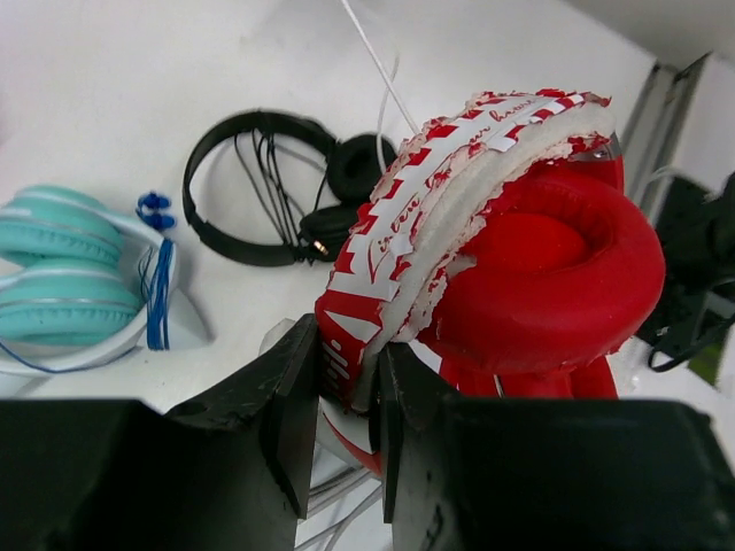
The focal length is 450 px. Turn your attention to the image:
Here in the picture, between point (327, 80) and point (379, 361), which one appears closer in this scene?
point (379, 361)

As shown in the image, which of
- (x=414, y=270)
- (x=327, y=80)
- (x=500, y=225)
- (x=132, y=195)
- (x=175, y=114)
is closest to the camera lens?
(x=414, y=270)

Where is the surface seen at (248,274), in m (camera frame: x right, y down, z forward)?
(-0.105, -0.004, 0.399)

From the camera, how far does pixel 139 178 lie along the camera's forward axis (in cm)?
40.6

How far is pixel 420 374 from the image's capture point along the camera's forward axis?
0.096 meters

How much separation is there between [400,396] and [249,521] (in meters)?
0.032

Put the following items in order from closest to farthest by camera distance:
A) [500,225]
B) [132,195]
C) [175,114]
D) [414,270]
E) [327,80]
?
[414,270] → [500,225] → [132,195] → [175,114] → [327,80]

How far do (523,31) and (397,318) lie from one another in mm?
548

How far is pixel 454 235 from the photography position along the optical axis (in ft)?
0.359

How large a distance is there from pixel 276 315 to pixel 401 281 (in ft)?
0.986

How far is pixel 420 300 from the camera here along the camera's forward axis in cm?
11.2

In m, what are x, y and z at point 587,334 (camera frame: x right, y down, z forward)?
(0.057, 0.014, 0.117)

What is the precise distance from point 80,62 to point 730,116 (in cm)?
72.1

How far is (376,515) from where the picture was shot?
0.365 meters

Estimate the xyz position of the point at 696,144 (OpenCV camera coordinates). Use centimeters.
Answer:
(38.2, -15.8, 51.8)

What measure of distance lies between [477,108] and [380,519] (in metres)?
0.341

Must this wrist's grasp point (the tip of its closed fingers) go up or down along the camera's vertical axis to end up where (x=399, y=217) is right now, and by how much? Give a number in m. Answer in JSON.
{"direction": "up", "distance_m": 0.032}

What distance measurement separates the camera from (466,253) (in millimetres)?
129

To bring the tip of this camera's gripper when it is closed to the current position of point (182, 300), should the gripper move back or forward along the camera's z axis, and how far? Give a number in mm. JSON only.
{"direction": "forward", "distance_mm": 207}

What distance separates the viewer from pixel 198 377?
0.370 m

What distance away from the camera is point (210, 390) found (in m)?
0.086

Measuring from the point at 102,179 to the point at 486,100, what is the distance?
0.385 m

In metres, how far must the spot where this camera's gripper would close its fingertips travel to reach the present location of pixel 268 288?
0.263

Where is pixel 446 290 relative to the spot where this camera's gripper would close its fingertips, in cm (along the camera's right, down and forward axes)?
(2.7, -1.4, -2.8)

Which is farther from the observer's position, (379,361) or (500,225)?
(500,225)

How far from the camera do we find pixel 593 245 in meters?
0.136

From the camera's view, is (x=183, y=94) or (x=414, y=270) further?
(x=183, y=94)
